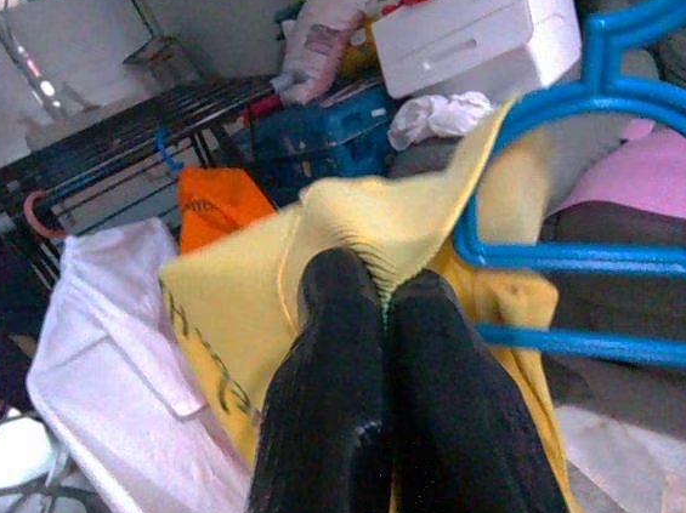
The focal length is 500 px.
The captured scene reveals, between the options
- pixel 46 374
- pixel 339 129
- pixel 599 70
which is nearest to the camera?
pixel 599 70

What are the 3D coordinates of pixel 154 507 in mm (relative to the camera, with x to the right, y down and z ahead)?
(-234, 312, 605)

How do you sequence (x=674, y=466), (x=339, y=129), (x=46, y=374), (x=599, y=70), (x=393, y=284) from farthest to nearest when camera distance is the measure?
(x=339, y=129)
(x=674, y=466)
(x=46, y=374)
(x=599, y=70)
(x=393, y=284)

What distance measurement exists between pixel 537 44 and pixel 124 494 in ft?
3.317

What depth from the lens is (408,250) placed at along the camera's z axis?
0.098 metres

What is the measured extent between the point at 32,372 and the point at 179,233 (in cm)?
38.8

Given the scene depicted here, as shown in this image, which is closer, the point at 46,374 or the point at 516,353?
the point at 516,353

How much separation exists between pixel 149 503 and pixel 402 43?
3.188 feet

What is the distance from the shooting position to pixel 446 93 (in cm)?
105.8

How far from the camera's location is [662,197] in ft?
2.398

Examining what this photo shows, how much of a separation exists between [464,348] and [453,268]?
0.069 m

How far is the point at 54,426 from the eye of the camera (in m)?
0.541

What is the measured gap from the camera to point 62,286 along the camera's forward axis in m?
0.616

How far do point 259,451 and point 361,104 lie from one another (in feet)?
3.659

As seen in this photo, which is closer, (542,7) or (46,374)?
(46,374)

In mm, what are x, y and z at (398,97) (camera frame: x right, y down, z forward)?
(125, -360, 1107)

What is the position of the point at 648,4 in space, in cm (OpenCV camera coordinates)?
(7.5, -6.2, 11.9)

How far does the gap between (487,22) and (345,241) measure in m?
0.998

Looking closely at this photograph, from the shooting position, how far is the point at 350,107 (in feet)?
3.596

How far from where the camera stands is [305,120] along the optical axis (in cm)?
110.5

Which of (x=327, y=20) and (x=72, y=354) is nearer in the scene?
(x=72, y=354)

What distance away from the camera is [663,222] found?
70.7 centimetres

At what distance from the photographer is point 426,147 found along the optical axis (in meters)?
1.012
